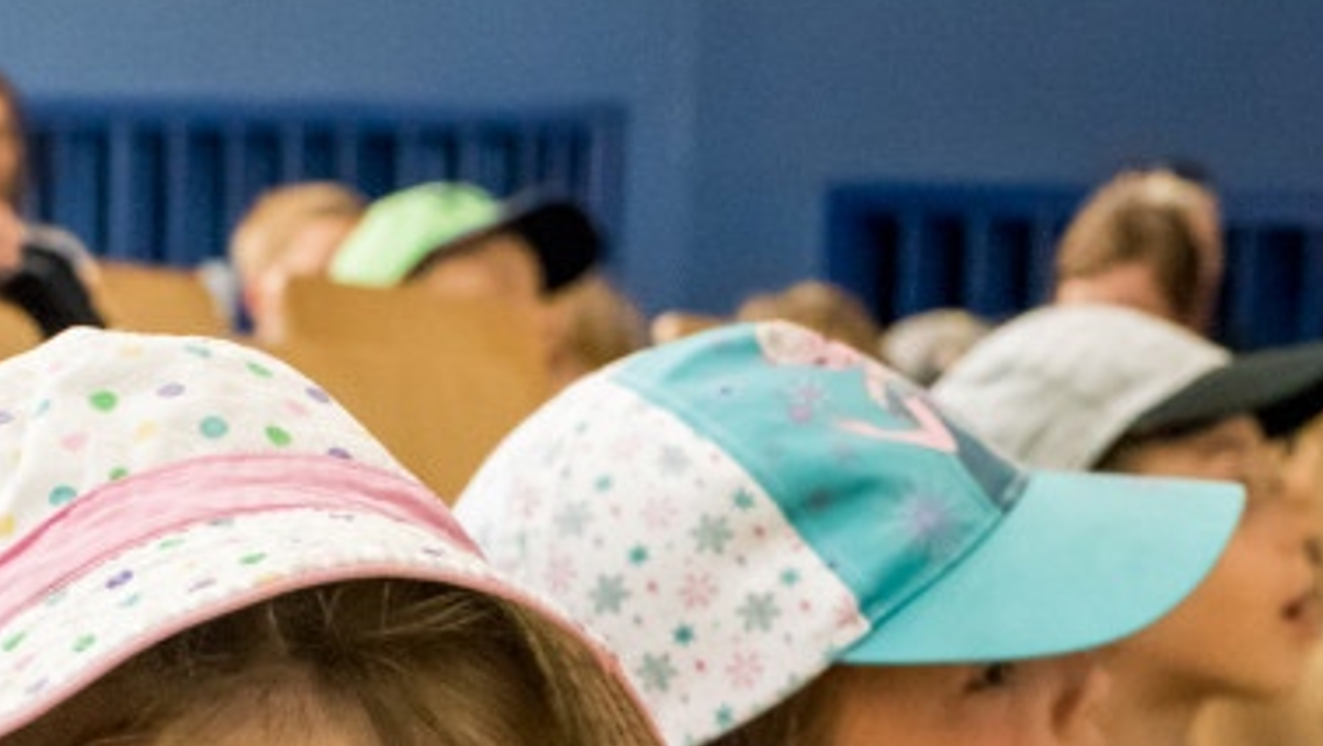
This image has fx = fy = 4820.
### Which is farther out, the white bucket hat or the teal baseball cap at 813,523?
The teal baseball cap.

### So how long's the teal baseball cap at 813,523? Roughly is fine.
0.2 m.

